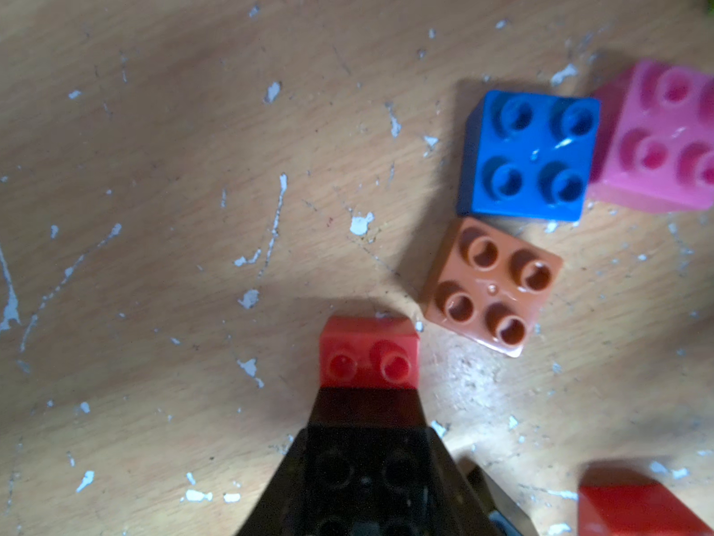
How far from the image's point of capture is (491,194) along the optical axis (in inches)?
3.31

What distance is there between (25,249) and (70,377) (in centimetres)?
4.9

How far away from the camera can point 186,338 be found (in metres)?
0.116

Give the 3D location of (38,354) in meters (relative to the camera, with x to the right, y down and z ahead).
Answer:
(-0.126, 0.032, 0.120)

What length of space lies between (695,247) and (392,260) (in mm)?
104

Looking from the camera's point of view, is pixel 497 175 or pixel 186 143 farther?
pixel 186 143

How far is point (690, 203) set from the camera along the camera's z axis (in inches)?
3.25

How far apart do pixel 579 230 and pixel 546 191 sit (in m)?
0.033

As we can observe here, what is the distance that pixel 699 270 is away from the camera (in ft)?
0.336

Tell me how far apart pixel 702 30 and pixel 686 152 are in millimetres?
46

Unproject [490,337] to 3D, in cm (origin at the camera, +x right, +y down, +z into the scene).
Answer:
(4.0, 2.0, 8.9)

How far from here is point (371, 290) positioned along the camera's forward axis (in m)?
0.110

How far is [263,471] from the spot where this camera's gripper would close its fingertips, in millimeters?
53

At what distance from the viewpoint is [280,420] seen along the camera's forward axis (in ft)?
0.387

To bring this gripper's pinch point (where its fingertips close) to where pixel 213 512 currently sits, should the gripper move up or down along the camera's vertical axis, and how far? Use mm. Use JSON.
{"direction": "down", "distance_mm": 44}

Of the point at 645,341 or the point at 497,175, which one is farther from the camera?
the point at 645,341

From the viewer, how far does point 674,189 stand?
0.083m

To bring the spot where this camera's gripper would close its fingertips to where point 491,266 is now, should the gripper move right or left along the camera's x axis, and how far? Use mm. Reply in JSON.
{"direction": "right", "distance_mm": 36}

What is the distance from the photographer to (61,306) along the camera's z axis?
11.7 centimetres

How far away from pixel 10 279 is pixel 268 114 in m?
0.116

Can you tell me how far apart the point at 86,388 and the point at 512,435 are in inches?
6.62

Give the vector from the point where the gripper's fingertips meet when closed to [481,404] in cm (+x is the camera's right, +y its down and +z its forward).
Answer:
(4.6, -0.3, 1.8)

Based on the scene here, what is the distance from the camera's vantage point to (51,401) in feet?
0.400

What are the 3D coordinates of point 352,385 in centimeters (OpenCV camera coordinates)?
(-0.1, 3.6, 9.7)

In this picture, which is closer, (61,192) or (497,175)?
(497,175)
